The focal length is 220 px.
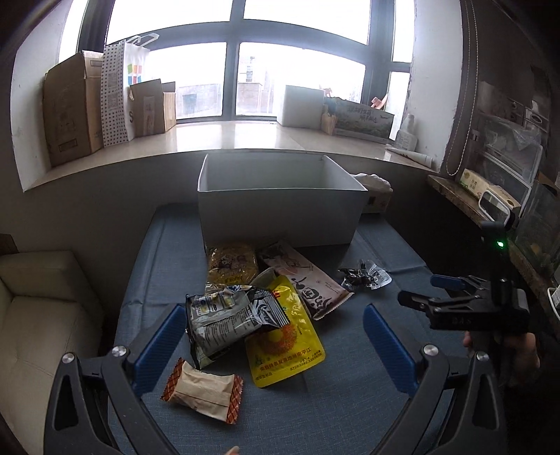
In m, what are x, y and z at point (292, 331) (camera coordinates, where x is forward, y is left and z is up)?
(0.233, -0.018, -0.102)

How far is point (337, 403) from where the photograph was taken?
0.621 feet

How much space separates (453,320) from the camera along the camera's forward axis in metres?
0.140

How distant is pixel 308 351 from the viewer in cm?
21.2

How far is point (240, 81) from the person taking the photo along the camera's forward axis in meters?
0.774

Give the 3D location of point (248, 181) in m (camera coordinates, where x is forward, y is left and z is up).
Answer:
(0.505, 0.068, 0.147)

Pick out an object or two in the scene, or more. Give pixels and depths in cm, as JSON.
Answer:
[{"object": "white box", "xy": [280, 215], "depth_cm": 34.4}, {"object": "pink-brown packet", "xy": [308, 280], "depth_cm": 30.9}, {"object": "paper bag", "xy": [123, 91], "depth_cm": 43.9}, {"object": "yellow pouch", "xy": [285, 345], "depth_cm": 22.3}, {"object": "small orange-edged cake", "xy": [203, 389], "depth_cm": 17.8}, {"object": "yellow noodle pack", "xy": [231, 263], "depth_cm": 32.3}]

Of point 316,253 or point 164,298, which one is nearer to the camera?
point 164,298

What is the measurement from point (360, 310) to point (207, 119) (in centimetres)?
97.6

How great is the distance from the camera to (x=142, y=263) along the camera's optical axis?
0.329 metres

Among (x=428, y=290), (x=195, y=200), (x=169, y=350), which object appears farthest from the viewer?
(x=195, y=200)

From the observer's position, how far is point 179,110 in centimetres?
79.5

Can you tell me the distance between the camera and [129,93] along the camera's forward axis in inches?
18.98

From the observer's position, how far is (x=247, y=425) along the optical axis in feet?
0.539

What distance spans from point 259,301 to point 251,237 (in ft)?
0.455

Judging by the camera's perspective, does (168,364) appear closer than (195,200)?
Yes

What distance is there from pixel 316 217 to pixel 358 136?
0.647 m

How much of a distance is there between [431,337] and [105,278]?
3.004ft
